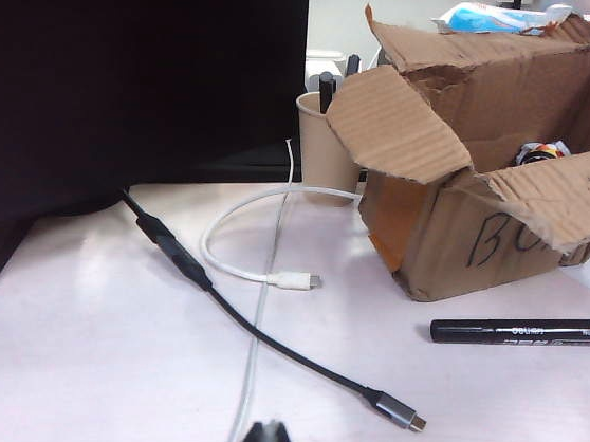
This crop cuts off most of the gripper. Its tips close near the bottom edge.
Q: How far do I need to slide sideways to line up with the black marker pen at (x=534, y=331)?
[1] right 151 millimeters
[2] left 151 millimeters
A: 1
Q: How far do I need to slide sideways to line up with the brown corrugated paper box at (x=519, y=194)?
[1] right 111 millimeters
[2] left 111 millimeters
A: 1
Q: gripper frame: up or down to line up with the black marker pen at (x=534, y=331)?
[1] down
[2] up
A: 1
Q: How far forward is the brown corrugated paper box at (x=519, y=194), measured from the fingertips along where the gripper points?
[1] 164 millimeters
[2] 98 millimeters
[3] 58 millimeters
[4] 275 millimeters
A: 1
